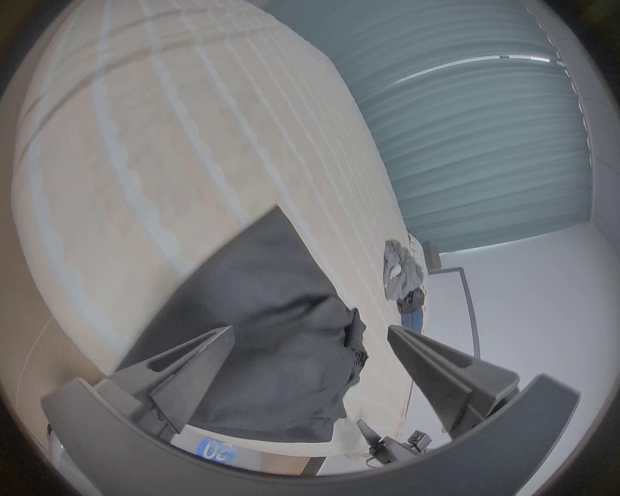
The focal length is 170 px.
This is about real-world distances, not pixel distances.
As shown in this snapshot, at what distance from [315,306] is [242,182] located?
0.165 m

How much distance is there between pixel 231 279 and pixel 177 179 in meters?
0.100

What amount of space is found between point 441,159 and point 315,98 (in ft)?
4.461

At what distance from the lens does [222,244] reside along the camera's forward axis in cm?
14.5

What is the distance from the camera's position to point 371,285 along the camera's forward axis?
0.416 metres

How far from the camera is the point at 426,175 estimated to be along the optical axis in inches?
48.09

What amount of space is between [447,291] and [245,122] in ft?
5.422

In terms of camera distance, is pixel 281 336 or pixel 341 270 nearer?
pixel 281 336

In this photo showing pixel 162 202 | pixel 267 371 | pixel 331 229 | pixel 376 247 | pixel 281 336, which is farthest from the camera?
pixel 376 247

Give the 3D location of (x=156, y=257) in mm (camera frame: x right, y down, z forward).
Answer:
(-113, 6, 98)

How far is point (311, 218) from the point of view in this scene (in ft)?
0.847

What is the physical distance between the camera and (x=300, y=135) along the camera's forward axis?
0.275 m

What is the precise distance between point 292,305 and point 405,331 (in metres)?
0.125

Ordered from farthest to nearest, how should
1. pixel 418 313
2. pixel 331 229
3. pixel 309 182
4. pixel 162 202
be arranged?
pixel 418 313
pixel 331 229
pixel 309 182
pixel 162 202

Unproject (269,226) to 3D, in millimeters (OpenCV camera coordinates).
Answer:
(-42, -24, 177)

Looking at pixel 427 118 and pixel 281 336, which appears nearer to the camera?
pixel 281 336

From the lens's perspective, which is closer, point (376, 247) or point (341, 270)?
point (341, 270)

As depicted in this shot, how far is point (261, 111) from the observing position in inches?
8.10

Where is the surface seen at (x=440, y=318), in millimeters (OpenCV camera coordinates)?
(986, 519, 997)

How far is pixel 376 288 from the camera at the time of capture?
440 mm

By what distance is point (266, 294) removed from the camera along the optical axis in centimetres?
15.6

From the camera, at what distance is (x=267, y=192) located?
0.646ft

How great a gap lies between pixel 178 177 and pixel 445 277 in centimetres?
178.2
